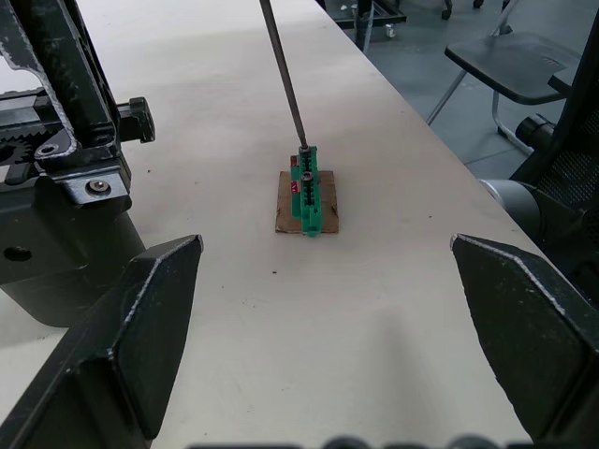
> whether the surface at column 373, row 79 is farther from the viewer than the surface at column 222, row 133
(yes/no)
yes
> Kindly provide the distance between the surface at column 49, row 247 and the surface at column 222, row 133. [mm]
136 mm
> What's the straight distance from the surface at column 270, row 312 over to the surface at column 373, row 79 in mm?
192 mm
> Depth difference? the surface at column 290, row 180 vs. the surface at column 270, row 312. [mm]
40 mm
